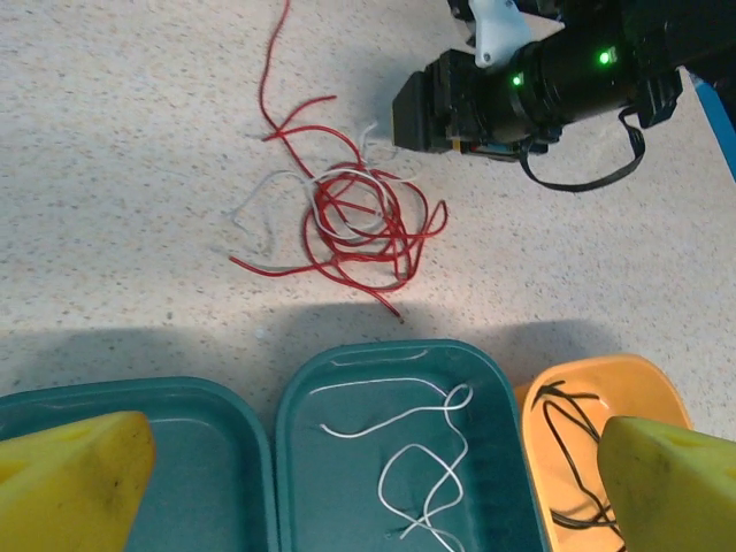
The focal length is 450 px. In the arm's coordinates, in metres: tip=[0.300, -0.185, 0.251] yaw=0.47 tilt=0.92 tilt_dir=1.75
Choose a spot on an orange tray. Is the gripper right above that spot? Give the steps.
Orange tray: at (633, 388)
Going straight down, the gripper lands at: (262, 452)
Gap right in the image ≈ 0.308 m
Gap up in the image ≈ 0.055 m
Image right, in the arm's axes = (cos(yaw), sin(yaw)) = (cos(0.47), sin(0.47)) = (0.892, 0.453)
Image up, in the arm's axes = (-sin(yaw), cos(yaw)) = (-0.453, 0.892)
Move = gap right × image right + gap up × image up = 0.308 × (0.892, 0.453) + 0.055 × (-0.453, 0.892) = (0.250, 0.189) m
New position = tip + move = (0.300, -0.185) + (0.250, 0.189) = (0.550, 0.004) m
Distance to move = √(0.250² + 0.189²) = 0.313 m
Lined up (within 0.02 m)? 0.313 ≥ 0.02, so no
